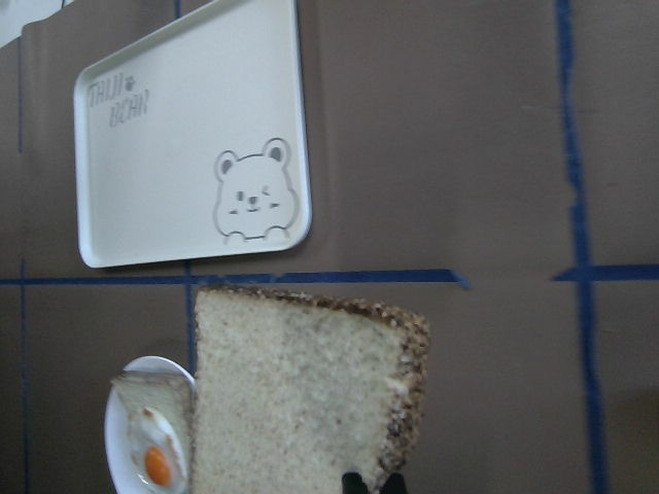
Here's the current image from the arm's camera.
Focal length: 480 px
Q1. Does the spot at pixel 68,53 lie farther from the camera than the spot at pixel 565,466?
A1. yep

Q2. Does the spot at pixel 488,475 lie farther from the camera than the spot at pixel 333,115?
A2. nope

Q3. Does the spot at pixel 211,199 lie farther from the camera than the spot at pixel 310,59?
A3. yep

